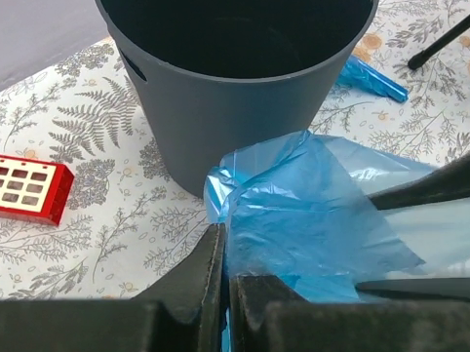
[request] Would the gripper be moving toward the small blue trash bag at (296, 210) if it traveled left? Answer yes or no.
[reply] No
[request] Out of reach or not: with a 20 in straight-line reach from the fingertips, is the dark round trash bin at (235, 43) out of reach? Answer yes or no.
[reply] No
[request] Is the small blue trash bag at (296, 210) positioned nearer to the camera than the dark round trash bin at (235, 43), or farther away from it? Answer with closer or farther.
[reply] Closer
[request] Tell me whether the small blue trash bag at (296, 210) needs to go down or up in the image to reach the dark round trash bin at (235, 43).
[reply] Up
